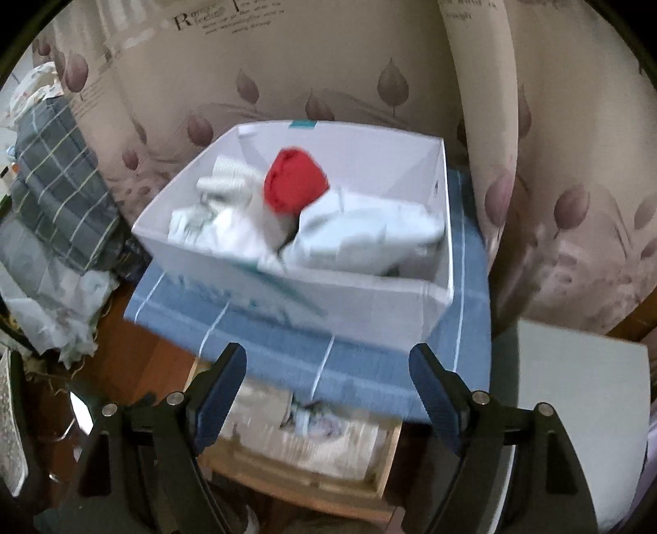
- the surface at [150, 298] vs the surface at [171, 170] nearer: the surface at [150, 298]
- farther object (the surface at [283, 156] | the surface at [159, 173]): the surface at [159, 173]
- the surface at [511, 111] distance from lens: 16 cm
